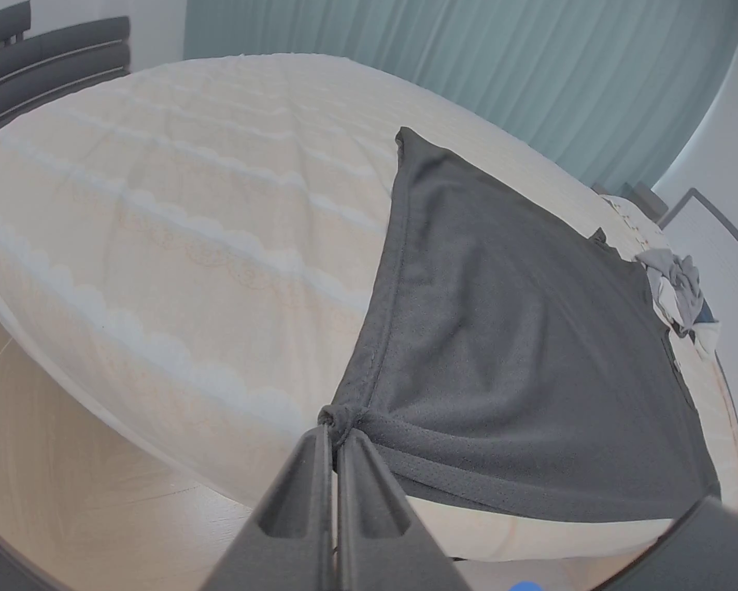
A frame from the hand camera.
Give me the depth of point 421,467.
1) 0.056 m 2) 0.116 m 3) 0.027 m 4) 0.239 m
2
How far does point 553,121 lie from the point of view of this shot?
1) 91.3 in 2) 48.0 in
2
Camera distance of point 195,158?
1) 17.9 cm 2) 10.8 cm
1
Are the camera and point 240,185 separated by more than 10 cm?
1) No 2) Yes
2
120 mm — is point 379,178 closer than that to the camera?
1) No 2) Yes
1
